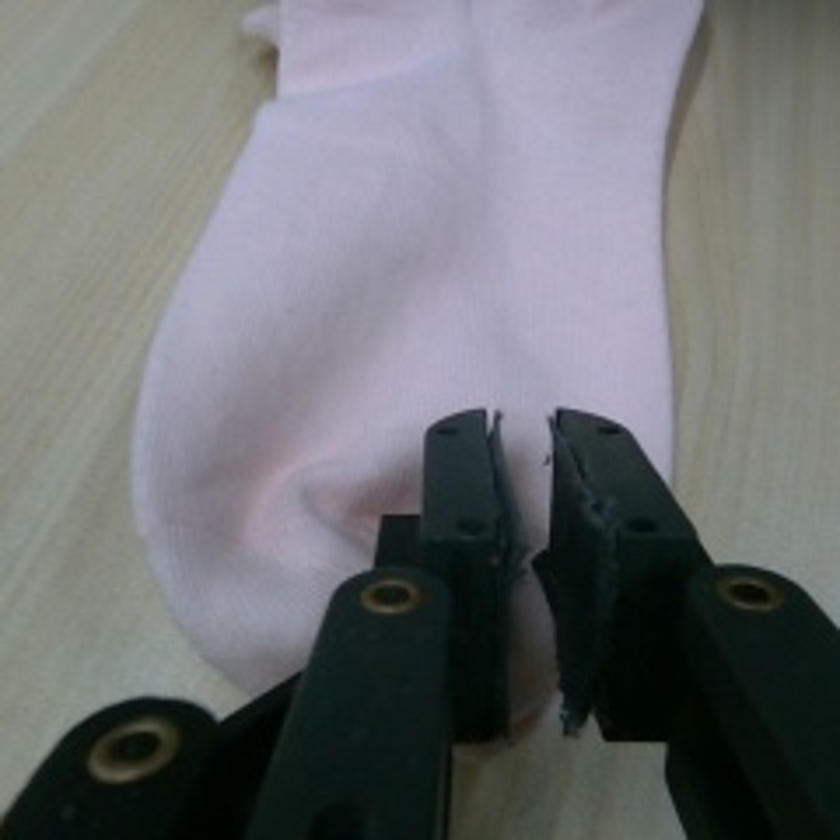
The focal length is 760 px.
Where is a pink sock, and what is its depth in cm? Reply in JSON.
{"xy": [421, 278], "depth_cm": 14.3}
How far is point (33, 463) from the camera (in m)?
0.120
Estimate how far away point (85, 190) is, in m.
0.150
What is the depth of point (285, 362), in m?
0.119
